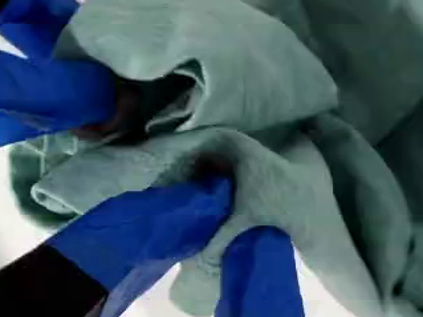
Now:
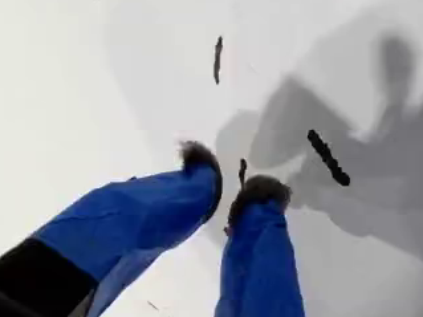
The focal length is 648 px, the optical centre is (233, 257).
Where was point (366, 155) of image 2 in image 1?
out of view
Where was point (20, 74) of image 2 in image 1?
out of view
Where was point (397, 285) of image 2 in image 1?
out of view
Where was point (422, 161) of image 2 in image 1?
out of view
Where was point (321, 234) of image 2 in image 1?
out of view
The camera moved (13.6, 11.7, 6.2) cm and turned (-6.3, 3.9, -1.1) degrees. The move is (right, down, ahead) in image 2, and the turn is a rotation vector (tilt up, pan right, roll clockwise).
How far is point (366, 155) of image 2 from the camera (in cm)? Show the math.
Same point in image 1: out of view, so can't triangulate
Depth ≈ 15.4 cm
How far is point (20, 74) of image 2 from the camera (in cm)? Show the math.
Same point in image 1: out of view, so can't triangulate
Depth ≈ 22.9 cm
